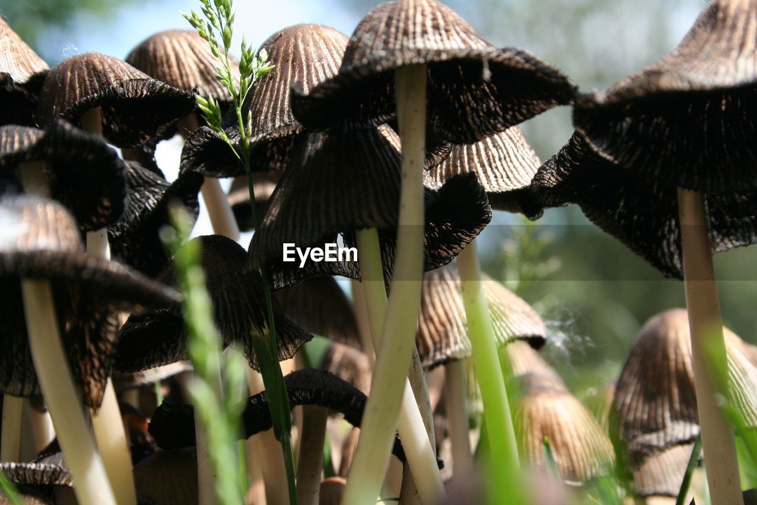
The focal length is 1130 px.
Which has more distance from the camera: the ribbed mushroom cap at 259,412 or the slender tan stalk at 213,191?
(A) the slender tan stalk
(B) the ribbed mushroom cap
(A)
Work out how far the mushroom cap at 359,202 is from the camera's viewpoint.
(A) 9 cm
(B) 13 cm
(B)
